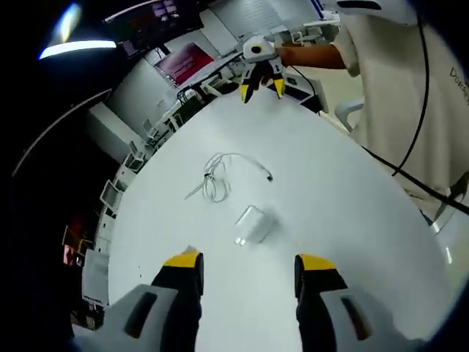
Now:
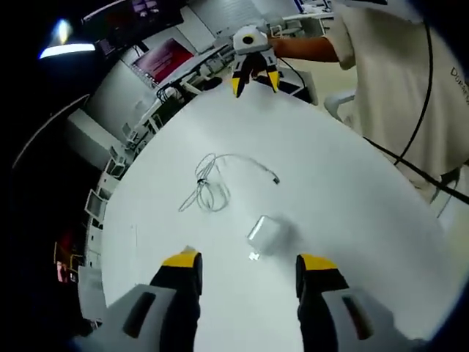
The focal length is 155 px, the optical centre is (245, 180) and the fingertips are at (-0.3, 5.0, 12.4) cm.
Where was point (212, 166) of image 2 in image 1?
[219, 163]
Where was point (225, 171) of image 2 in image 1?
[229, 168]
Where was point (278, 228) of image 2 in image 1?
[263, 217]
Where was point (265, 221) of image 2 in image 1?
[252, 210]
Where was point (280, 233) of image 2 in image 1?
[265, 222]
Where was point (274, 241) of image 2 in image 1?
[259, 229]
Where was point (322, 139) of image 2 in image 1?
[318, 144]
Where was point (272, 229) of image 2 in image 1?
[257, 217]
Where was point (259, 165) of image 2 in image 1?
[258, 164]
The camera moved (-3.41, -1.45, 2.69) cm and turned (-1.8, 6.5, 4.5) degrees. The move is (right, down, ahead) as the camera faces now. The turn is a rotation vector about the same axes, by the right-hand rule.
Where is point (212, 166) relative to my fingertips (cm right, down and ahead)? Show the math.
In image 1: (219, 163)
Lens distortion: small
Corrected for the turn = (219, 163) rotated by (1.8, -6.5, -4.5) degrees = (199, 160)
Parallax in x = 199 - 212 = -13 px
Pixels from centre = 199 - 245 = -46 px
Depth = (focal length × move right - pixels from centre × move ahead) / parallax = (155 × (-3.41) - (-46) × 2.69) / (-13) = (-528.55 - (-123.74)) / (-13) = -404.81 / (-13) = 31.1 cm
Right of the camera ≈ -6.8 cm
Down from the camera ≈ -3.0 cm
From the fingertips = (right, down, depth) - fingertips = (-6.8, -3.0, 31.1) - (-0.3, 5.0, 12.4) = (-6.5, -8.0, 18.7) cm
Would closing now pinch that exact spot? no
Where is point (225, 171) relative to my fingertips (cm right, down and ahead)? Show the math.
In image 1: (229, 168)
Lens distortion: small
Corrected for the turn = (229, 168) rotated by (1.8, -6.5, -4.5) degrees = (210, 165)
Parallax in x = 210 - 225 = -15 px
Pixels from centre = 210 - 245 = -35 px
Depth = (focal length × move right - pixels from centre × move ahead) / parallax = (155 × (-3.41) - (-35) × 2.69) / (-15) = (-528.55 - (-94.15)) / (-15) = -434.4 / (-15) = 29.0 cm
Right of the camera ≈ -3.9 cm
Down from the camera ≈ -1.7 cm
From the fingertips = (right, down, depth) - fingertips = (-3.9, -1.7, 29.0) - (-0.3, 5.0, 12.4) = (-3.6, -6.7, 16.6) cm
Would closing now pinch that exact spot? no
